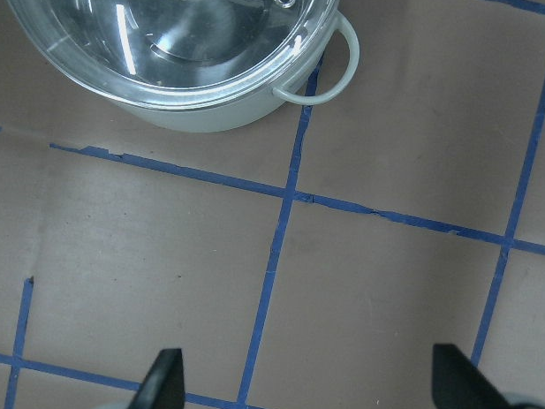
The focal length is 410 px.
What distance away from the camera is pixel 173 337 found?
433mm

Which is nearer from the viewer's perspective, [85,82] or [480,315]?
[85,82]

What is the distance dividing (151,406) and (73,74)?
249 mm

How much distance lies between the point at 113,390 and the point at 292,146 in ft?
1.05

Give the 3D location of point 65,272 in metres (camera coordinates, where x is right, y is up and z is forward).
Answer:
(-0.215, -0.071, 0.427)

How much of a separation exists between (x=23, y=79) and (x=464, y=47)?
44.5 centimetres

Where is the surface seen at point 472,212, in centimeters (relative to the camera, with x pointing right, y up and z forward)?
(20.8, -0.8, 42.6)

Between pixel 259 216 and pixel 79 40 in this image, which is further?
pixel 259 216

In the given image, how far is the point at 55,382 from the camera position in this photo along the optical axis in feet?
1.43

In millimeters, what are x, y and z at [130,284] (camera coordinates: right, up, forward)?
(-148, -84, 429)

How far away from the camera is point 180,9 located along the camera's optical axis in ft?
1.24

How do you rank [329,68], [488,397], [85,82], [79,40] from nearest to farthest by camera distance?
1. [488,397]
2. [85,82]
3. [79,40]
4. [329,68]

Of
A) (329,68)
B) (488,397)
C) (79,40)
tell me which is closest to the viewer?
(488,397)

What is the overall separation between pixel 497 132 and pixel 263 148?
9.49 inches

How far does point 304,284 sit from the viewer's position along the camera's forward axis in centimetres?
43.0

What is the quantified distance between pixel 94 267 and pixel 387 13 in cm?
39.5

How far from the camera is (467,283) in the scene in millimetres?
431

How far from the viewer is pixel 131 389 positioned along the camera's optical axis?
436 mm

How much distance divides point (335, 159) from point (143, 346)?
0.921 ft

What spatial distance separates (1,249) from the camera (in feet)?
1.39

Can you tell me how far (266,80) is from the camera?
0.29 meters

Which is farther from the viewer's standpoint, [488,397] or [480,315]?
[480,315]

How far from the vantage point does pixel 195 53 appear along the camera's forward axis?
384 mm
